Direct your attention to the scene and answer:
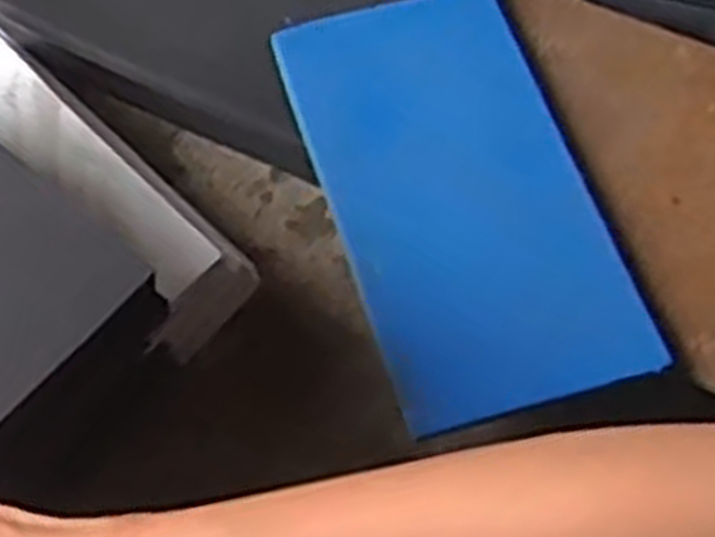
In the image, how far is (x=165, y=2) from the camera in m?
0.80

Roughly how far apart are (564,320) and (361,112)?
173mm

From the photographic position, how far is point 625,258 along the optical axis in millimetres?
718

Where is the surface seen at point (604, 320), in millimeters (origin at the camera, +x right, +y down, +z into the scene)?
(139, 28, 701)

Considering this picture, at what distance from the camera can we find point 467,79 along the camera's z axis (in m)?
0.74

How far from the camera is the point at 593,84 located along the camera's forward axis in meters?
0.78

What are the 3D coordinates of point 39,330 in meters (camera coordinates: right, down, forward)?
(-0.150, 0.030, 0.539)

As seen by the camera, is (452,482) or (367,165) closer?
(452,482)

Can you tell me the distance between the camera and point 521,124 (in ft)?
2.42

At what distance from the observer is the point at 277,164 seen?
0.81 m

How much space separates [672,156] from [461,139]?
0.13 m

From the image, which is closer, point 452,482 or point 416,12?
point 452,482

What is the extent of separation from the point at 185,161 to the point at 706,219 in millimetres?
338

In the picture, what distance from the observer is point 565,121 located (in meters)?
0.77

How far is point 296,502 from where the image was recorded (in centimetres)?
37.7

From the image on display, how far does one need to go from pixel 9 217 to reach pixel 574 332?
329mm

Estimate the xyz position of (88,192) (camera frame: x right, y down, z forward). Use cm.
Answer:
(-17.0, -4.8, 72.0)

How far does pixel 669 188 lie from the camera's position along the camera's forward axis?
75.1 centimetres

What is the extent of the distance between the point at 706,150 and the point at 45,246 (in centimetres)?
42.2

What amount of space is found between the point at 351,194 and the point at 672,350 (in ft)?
0.66
